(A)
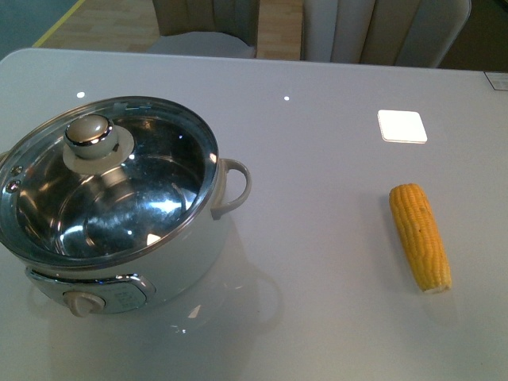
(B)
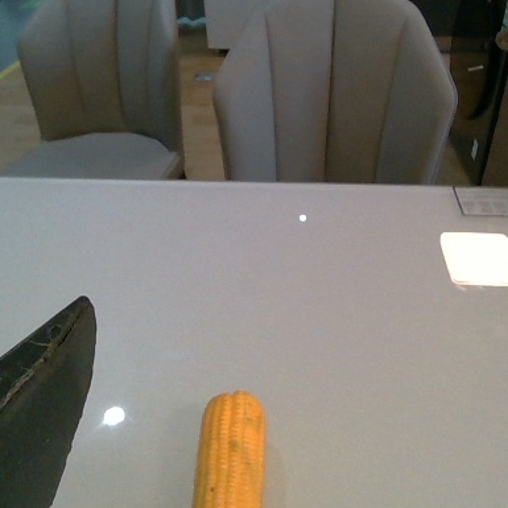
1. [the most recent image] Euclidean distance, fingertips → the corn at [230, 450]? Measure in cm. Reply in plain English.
Estimated at 32.0 cm.
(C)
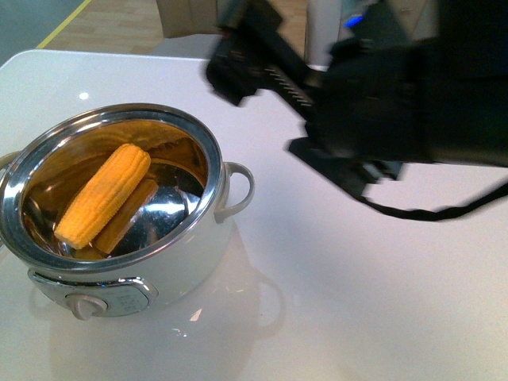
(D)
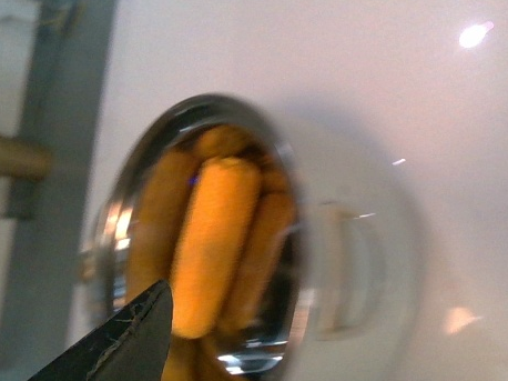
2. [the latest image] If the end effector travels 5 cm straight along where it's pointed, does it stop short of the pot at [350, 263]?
yes
